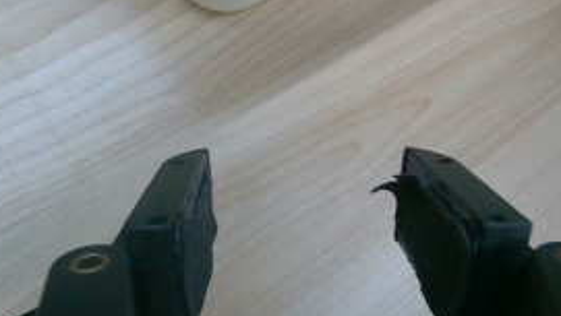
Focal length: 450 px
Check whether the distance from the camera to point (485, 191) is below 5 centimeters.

no

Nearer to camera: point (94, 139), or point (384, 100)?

Point (94, 139) is in front.

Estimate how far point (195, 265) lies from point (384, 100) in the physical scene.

~16.8 centimeters

